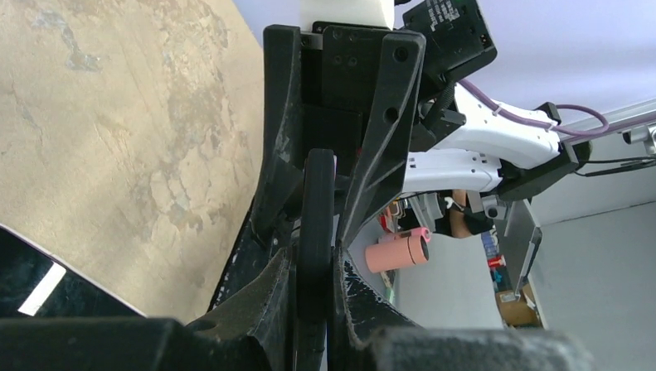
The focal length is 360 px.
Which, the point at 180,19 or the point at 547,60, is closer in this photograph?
the point at 180,19

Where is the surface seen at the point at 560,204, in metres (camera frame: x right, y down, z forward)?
(2.025, 0.169, 3.037)

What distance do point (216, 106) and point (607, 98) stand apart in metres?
0.72

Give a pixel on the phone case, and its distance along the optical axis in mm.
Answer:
(316, 207), 135 mm

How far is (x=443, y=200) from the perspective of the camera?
59.65 inches

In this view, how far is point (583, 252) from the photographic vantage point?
2893 millimetres

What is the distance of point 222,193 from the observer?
45.8 cm

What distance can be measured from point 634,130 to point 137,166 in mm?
864

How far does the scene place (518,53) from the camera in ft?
2.11

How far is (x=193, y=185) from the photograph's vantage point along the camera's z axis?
1.364 feet

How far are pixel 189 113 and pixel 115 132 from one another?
0.371 feet

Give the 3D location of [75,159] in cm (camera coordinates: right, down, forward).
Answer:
(-21.2, -2.2, 30.1)

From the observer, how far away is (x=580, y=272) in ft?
9.17

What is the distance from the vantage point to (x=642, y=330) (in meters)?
2.38

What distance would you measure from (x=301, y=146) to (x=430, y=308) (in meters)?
2.84

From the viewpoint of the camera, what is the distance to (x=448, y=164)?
0.49m

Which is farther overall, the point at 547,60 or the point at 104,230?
the point at 547,60

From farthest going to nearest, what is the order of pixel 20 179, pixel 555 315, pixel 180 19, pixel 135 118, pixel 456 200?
pixel 555 315
pixel 456 200
pixel 180 19
pixel 135 118
pixel 20 179
